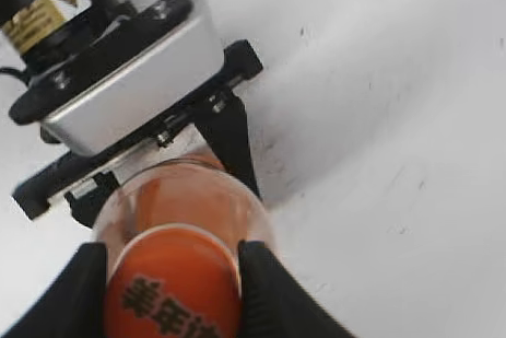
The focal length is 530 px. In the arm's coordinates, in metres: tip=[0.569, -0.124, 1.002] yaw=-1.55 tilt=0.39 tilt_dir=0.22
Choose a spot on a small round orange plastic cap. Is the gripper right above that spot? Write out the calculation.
Small round orange plastic cap: at (172, 311)
Spot straight below the gripper: (174, 288)
Error right in the image: about 0.001 m
Error up in the image: about 0.001 m
Image right, in the arm's axes = (cos(yaw), sin(yaw)) = (cos(-1.55), sin(-1.55)) = (0.021, -1.000)
Image up, in the arm's axes = (-sin(yaw), cos(yaw)) = (1.000, 0.021)
Move = error right * image right + error up * image up = 0.001 * (0.021, -1.000) + 0.001 * (1.000, 0.021) = (0.001, -0.001) m
Goal = tip + move = (0.569, -0.124) + (0.001, -0.001) = (0.570, -0.125) m
Length of the move = sqrt(0.001^2 + (-0.001)^2) = 0.001 m
Lined up (within 0.02 m)? 0.001 < 0.02, so yes
